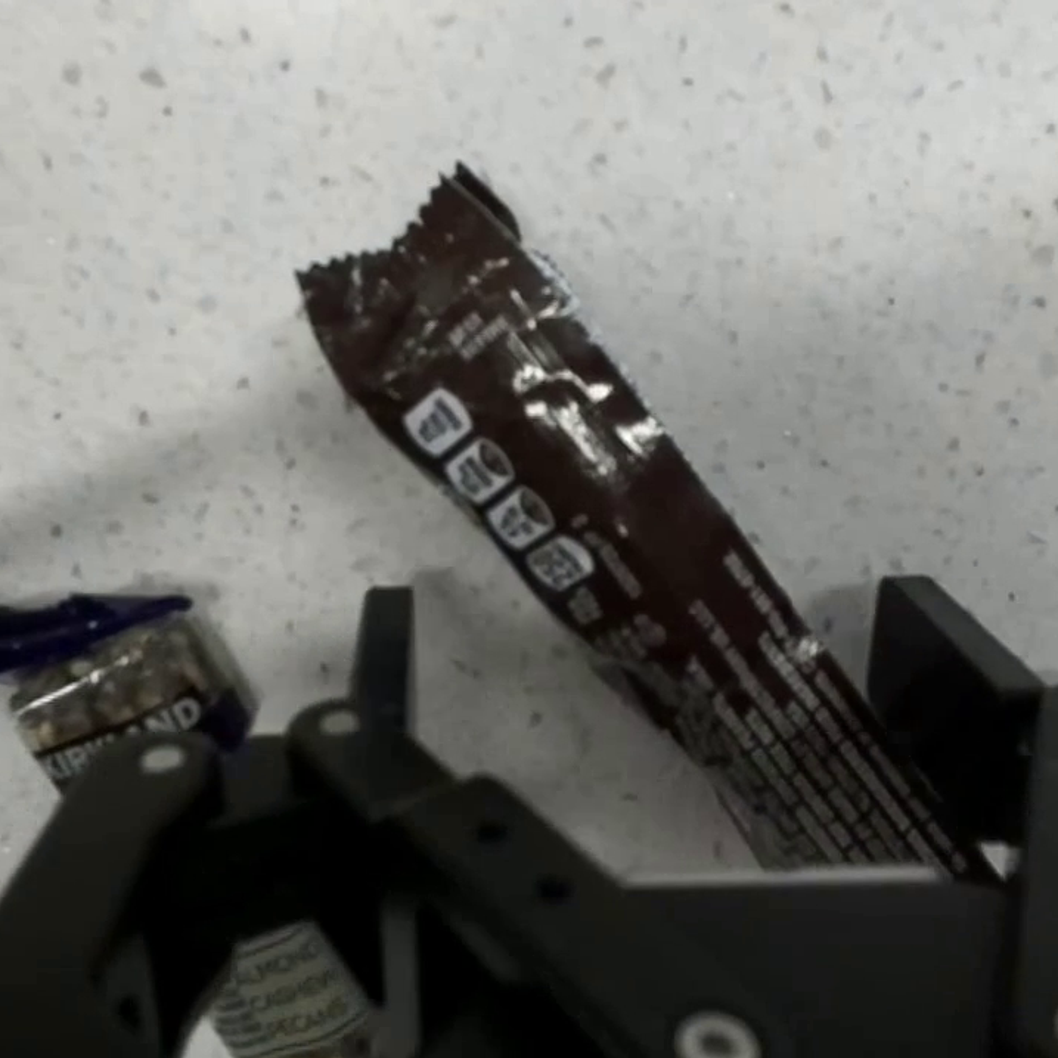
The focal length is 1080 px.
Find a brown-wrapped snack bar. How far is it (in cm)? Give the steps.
Location: (468, 359)
Edges: (571, 626), (726, 513)
Size in the image = sqrt((726 - 571)^2 + (626 - 513)^2) = 192 px
Physical size ≈ 2.6 cm
Distance from the camera = focal length * physical size / size in the image = 1080 * 2.6 / 192 = 14.6 cm
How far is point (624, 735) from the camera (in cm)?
18.5
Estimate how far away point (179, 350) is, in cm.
17.2
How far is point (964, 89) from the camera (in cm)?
14.7
